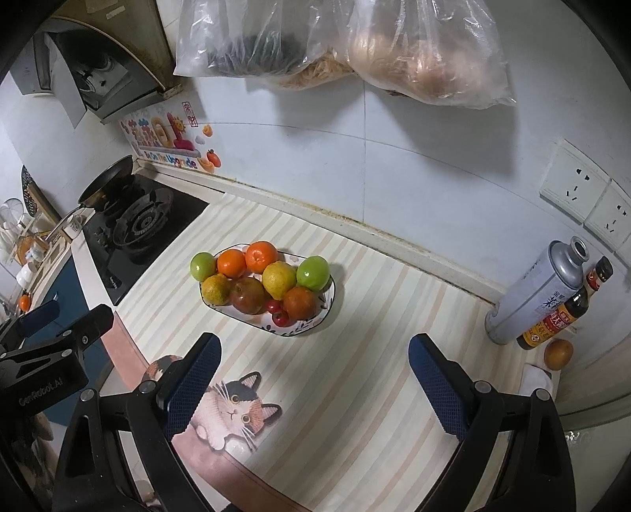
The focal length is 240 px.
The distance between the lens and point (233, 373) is 38 centimetres.
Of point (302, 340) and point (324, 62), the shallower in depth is point (324, 62).
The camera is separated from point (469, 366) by 33 centimetres.
